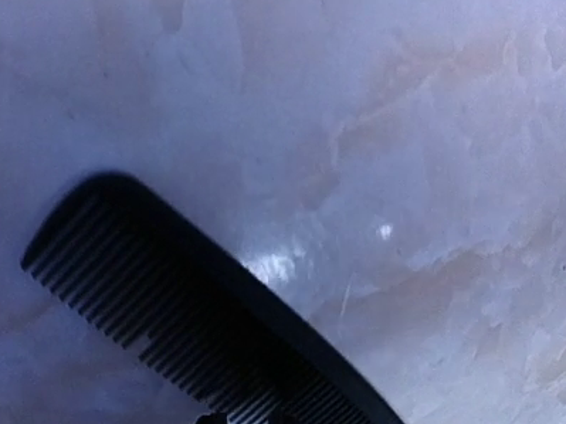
Pixel <108, 221> sits 8.6 cm from the camera.
When pixel <497, 197> and pixel <214, 177> are compared by distance to the camera, the closer is pixel <214, 177>.
From pixel <362, 285> to pixel <108, 221> it is 5.6 cm.
The distance from pixel <497, 197> to pixel <407, 21> is 4.9 cm.
